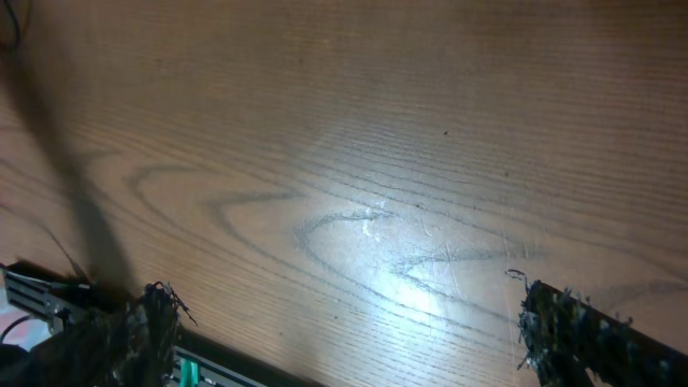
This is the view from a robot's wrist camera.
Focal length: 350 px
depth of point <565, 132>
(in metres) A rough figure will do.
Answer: 0.23 metres
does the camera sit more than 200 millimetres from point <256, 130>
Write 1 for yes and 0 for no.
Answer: 1
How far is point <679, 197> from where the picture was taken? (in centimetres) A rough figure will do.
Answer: 22 centimetres
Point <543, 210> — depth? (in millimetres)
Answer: 244 millimetres
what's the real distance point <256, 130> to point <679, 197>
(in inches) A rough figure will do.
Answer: 12 inches
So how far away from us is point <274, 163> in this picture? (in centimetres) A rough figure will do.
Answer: 31 centimetres
